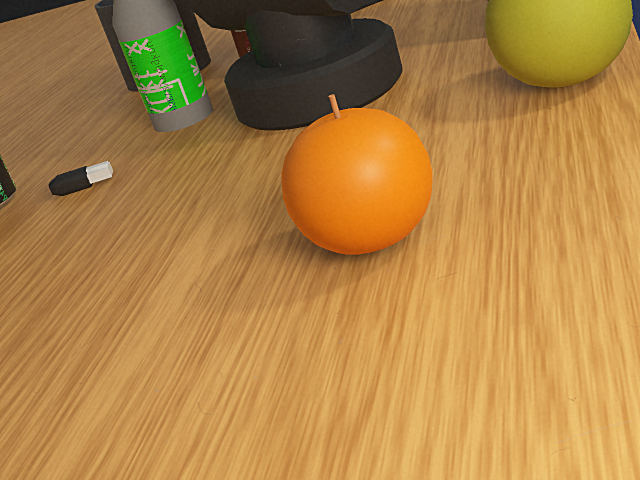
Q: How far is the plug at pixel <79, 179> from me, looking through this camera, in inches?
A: Roughly 22.2 in.
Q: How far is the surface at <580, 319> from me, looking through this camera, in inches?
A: Roughly 11.8 in.
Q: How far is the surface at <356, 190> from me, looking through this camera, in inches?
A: Roughly 13.7 in.
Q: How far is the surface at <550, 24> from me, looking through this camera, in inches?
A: Roughly 17.6 in.
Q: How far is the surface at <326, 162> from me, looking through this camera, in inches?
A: Roughly 13.8 in.
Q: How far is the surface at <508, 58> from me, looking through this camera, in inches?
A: Roughly 18.6 in.
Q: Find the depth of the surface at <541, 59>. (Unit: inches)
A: Roughly 18.1 in.
